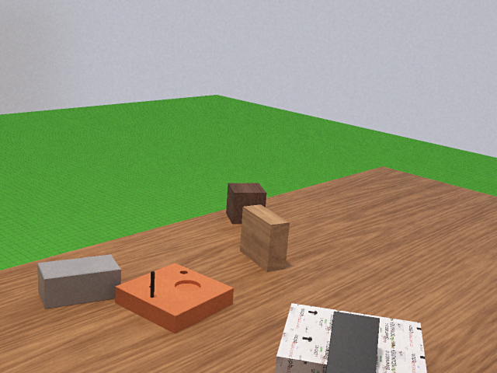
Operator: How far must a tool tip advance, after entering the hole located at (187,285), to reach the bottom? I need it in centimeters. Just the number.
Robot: 0.4
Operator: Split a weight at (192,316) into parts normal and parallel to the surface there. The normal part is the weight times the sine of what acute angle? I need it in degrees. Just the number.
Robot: 0
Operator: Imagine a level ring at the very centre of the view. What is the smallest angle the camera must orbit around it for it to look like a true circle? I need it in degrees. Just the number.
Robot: 73
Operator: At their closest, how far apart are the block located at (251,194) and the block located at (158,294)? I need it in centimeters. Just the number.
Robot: 21.3
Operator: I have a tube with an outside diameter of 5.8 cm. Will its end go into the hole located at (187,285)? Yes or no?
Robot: No
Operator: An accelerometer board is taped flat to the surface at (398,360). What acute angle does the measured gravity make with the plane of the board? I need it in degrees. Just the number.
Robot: 90
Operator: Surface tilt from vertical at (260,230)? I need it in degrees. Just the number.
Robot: 0
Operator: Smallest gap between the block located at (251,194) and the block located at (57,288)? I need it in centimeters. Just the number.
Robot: 26.4
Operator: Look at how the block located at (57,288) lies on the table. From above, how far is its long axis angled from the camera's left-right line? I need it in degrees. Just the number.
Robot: 26
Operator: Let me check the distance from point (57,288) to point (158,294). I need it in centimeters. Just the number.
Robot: 10.9
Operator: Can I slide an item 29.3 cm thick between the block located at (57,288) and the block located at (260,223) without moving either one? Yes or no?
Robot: No
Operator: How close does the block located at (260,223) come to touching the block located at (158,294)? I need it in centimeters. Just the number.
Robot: 9.9
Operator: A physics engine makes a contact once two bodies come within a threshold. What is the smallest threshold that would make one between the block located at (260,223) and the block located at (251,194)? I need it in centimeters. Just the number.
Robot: 9.6
